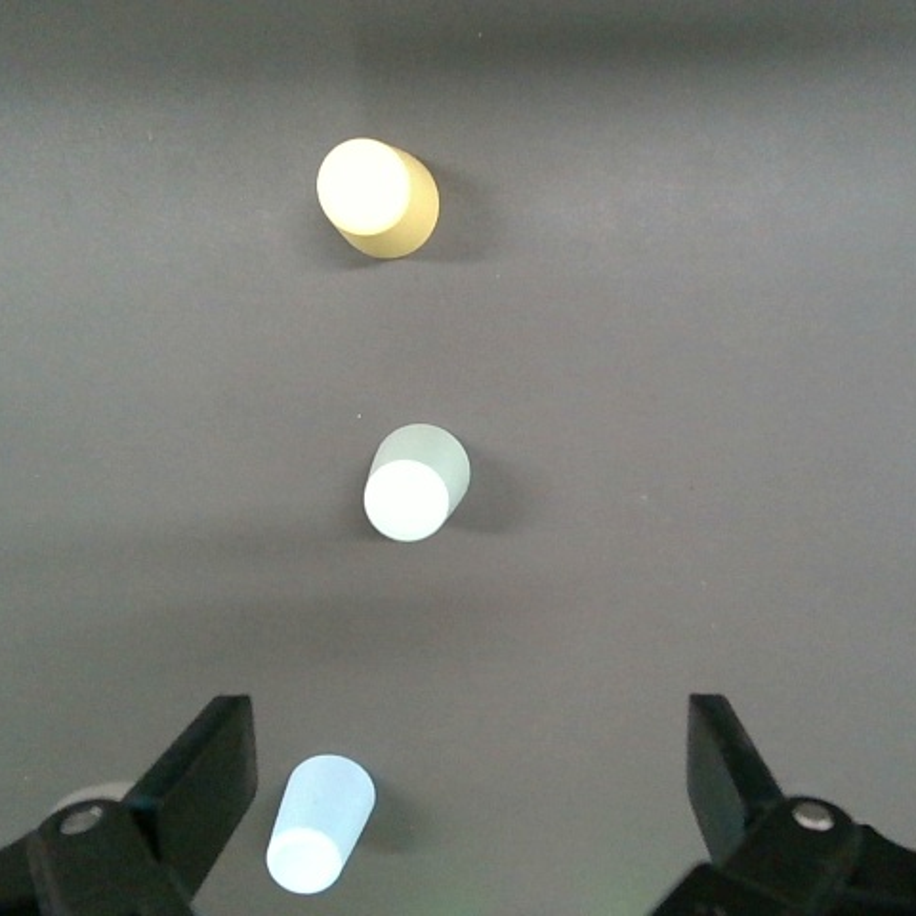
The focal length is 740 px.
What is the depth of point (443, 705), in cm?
61.8
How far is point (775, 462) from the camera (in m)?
0.571
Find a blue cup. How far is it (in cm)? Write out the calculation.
Pixel: (321, 823)
Edge pixels: (279, 805), (356, 843)
Apparent span = √((356 - 279)² + (843 - 805)²) = 86 px
Real span ≈ 6.9 cm
Distance = focal length · real span / apparent span = 740 · 6.9 / 86 = 59.4 cm
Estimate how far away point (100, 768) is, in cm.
63.4
